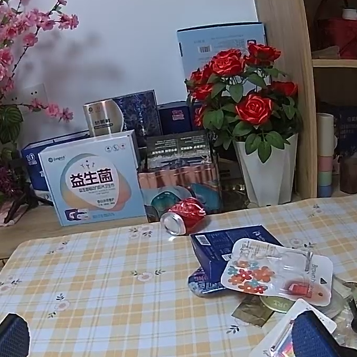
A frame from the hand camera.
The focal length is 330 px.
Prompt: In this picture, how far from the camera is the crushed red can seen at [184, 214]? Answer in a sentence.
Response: It's roughly 743 mm from the lens.

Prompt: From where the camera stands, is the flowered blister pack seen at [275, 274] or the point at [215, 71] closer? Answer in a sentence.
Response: The flowered blister pack seen at [275, 274] sits closer.

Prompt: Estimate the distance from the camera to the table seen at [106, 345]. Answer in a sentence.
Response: It's roughly 433 mm from the lens.

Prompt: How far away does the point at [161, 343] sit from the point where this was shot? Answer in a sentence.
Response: The depth is 429 mm.

